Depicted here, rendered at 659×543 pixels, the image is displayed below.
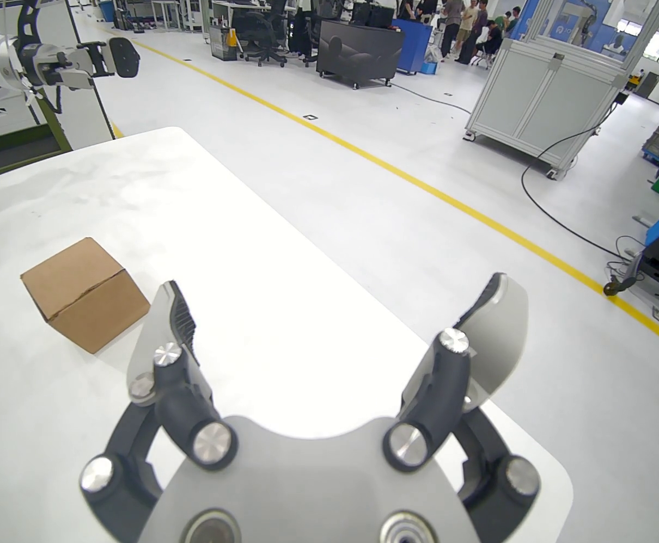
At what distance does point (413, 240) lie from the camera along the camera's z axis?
1.449 m

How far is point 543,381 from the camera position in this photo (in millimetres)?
969

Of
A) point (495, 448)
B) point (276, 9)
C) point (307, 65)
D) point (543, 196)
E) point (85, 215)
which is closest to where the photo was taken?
point (495, 448)

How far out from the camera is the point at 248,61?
8.721 ft

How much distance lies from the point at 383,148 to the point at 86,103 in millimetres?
1998

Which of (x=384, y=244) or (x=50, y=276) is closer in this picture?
(x=50, y=276)

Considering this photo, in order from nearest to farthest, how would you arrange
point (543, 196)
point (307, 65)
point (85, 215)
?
1. point (85, 215)
2. point (543, 196)
3. point (307, 65)

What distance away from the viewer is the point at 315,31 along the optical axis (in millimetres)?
2768

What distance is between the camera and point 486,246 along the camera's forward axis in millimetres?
1495

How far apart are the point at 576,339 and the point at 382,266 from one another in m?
0.942

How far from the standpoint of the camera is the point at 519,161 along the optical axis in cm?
250.9

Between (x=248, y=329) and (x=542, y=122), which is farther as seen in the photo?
(x=542, y=122)

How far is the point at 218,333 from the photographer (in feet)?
1.057

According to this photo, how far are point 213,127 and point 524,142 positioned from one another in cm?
281.4

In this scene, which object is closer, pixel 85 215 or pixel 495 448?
pixel 495 448

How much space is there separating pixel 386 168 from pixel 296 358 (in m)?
1.948

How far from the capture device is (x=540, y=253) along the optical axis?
1.513 metres

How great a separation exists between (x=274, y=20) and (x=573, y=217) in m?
3.380

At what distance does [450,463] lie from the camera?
0.254 meters

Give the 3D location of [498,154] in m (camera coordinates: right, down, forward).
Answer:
(1.734, -1.211, 2.534)

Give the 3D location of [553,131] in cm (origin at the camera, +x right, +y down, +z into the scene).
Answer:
(202.7, -125.7, 214.4)

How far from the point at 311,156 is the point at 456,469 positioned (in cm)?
201.5

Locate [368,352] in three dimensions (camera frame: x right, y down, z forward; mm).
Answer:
(48, 99, 325)
